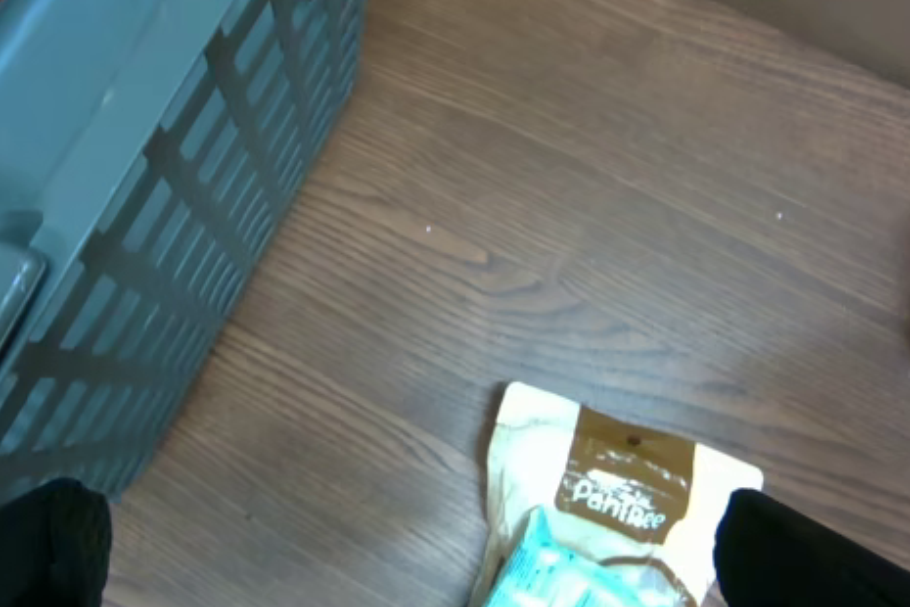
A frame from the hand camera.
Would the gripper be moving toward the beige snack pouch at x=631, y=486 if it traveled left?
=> No.
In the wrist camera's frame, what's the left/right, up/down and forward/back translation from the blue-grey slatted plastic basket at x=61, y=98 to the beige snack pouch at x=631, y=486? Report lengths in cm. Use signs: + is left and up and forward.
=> (-36, -24, -7)
